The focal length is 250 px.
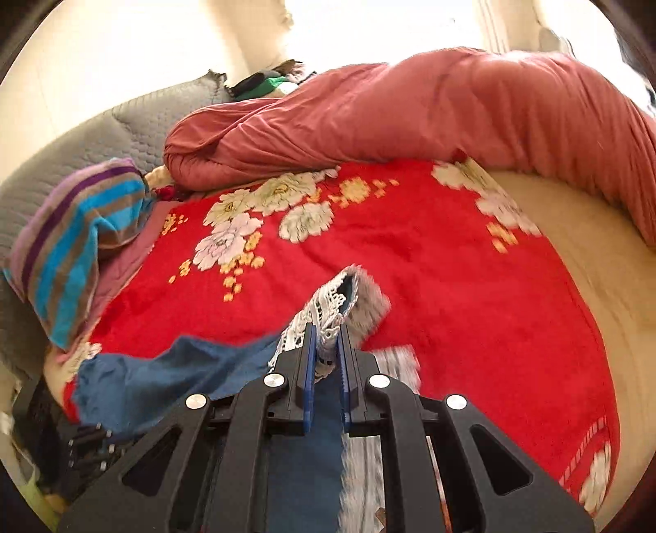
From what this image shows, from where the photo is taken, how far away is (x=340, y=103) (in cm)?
52.8

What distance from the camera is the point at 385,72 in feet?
1.527

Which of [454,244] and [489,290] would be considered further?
[454,244]

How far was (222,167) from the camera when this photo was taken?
688mm

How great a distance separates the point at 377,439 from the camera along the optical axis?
0.555ft

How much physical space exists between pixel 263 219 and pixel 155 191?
22.50 inches

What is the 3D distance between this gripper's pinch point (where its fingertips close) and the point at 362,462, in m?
0.123

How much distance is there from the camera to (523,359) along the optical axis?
17.4 cm

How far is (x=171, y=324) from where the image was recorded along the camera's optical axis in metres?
0.350

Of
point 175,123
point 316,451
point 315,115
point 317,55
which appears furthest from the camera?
point 317,55

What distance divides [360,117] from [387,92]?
0.093 metres

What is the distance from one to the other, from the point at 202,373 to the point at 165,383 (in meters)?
0.062

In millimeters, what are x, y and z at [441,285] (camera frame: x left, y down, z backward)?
(-135, 17, -273)

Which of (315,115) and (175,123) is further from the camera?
(175,123)

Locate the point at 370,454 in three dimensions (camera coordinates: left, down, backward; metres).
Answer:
(-0.036, 0.148, -0.162)

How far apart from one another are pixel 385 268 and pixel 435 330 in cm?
11.3

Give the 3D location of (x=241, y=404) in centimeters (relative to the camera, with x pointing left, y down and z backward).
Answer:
(2.4, 3.9, -6.3)

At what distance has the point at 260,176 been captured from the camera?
65.8 centimetres

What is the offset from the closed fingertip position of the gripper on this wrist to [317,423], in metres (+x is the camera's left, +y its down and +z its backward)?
(0.009, 0.099, -0.065)

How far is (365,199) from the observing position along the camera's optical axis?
449 mm

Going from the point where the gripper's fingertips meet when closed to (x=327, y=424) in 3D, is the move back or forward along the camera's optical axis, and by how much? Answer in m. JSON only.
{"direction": "forward", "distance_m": 0.062}

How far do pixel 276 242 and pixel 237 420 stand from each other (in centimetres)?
38.7

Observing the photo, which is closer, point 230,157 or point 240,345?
point 240,345

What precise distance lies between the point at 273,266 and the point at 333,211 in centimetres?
15.3

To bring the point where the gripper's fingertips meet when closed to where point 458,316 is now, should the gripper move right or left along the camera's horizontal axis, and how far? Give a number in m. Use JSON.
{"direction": "right", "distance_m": 0.138}

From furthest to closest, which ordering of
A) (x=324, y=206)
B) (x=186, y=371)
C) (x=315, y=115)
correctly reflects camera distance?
(x=315, y=115), (x=324, y=206), (x=186, y=371)

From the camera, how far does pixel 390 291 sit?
0.295 meters
